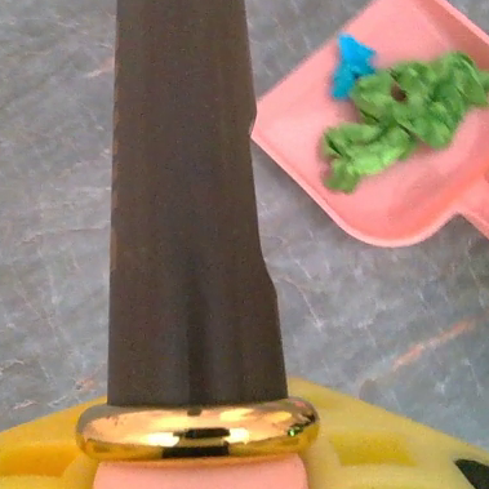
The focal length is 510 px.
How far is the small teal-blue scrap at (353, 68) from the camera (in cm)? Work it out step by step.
Actual size ≈ 2.4 cm
Edge pixels: (335, 66), (374, 71)
Apparent size = √((374 - 335)² + (71 - 66)²) = 39 px
Distance = focal length × actual size / apparent size = 510 × 2.4 / 39 = 31.4 cm
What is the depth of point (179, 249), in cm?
6.3
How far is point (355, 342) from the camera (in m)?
0.306
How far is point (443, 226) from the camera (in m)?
0.308
